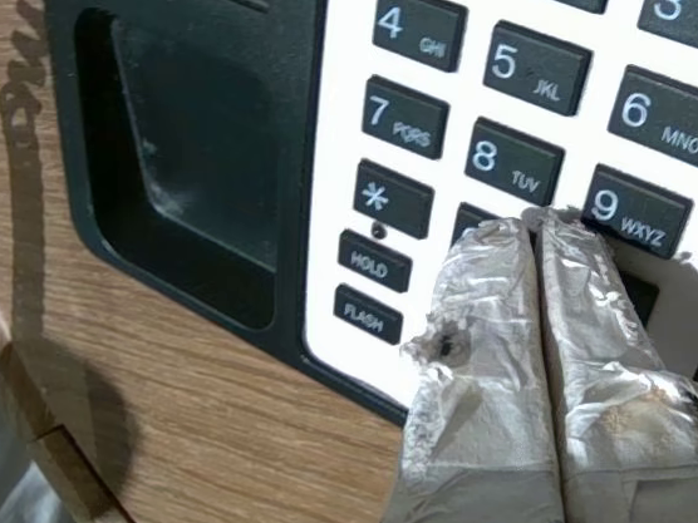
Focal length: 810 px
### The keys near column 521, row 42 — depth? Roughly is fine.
~4 in

